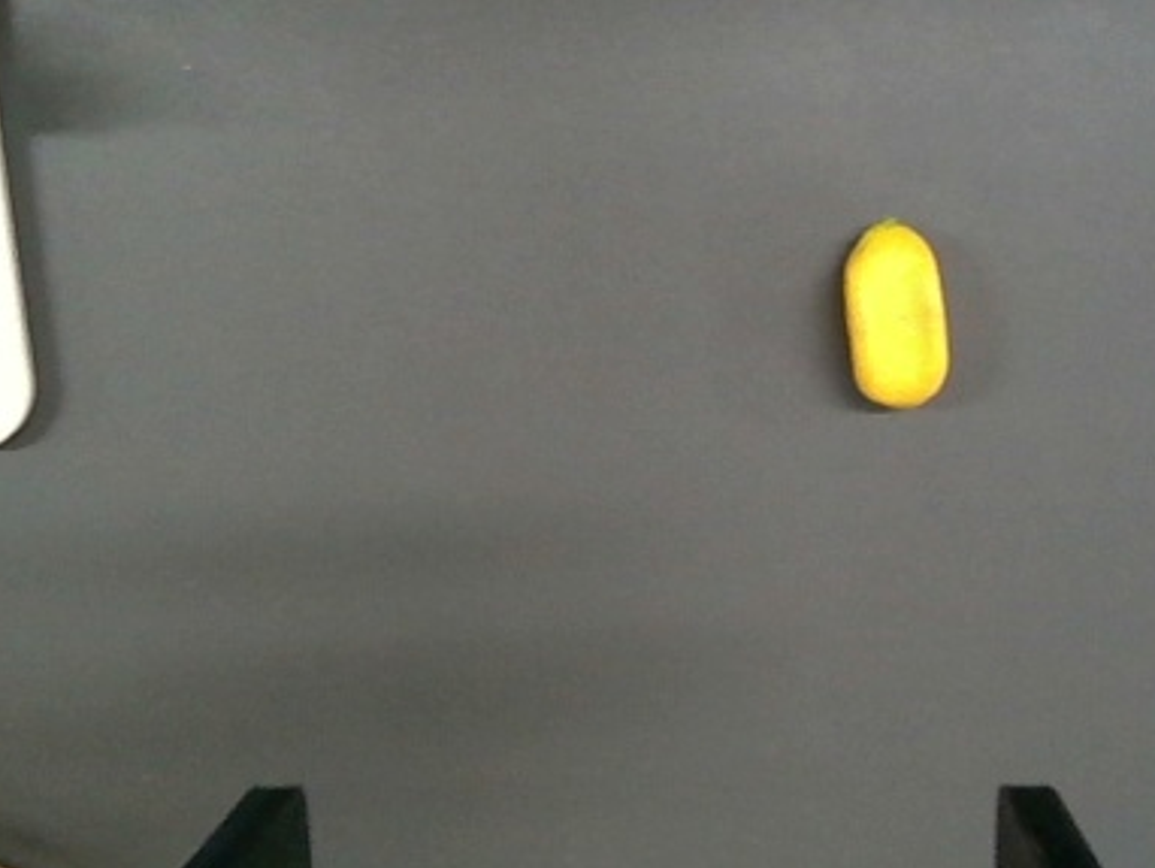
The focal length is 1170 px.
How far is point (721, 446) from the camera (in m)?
0.58
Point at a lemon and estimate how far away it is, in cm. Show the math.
Location: (896, 316)
Endpoints: (883, 219), (906, 408)
Size in the image = sqrt((906 - 883)^2 + (408 - 219)^2) = 190 px
Actual size ≈ 8.7 cm
Depth = focal length * actual size / size in the image = 1170 * 8.7 / 190 = 53.6 cm
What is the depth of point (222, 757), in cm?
60.7
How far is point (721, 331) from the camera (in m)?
0.57
